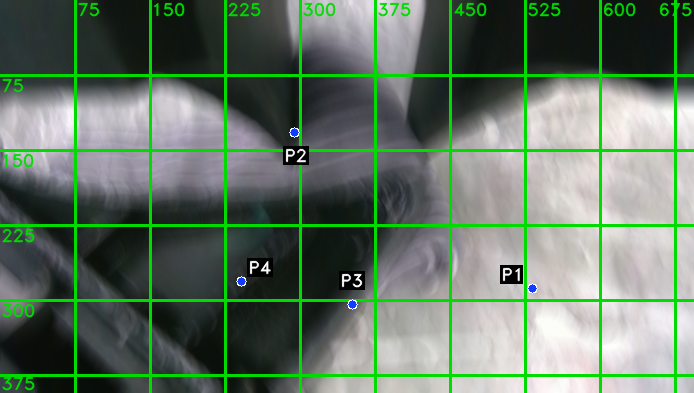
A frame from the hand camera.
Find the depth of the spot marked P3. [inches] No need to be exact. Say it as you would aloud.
three inches
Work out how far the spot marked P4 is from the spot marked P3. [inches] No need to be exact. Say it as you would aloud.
one inch
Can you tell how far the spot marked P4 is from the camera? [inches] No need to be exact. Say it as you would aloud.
three inches
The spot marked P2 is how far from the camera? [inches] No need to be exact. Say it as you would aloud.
five inches
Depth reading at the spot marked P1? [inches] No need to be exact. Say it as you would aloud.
five inches
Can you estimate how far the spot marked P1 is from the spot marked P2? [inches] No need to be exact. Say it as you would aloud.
four inches
